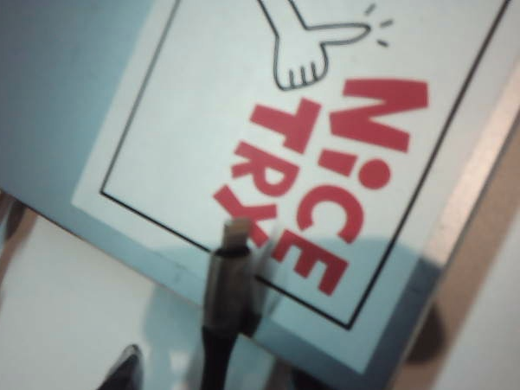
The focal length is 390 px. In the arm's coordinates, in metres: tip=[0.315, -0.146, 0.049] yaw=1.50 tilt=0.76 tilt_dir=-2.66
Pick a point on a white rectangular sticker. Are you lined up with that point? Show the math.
White rectangular sticker: pixel (312, 147)
Going straight down, the gripper lands at: (212, 365)
Offset right in the image ≈ 0.025 m
Offset up in the image ≈ 0.052 m
Image right, in the arm's axes = (cos(yaw), sin(yaw)) = (cos(1.50), sin(1.50)) = (0.071, 0.997)
Image up, in the arm's axes = (-sin(yaw), cos(yaw)) = (-0.997, 0.071)
Move = offset right × image right + offset up × image up = 0.025 × (0.071, 0.997) + 0.052 × (-0.997, 0.071) = (-0.050, 0.029) m
Goal = tip + move = (0.315, -0.146) + (-0.050, 0.029) = (0.265, -0.117) m
Distance to move = √((-0.050)² + 0.029²) = 0.058 m
Lined up (within 0.02 m)? 0.058 ≥ 0.02, so no
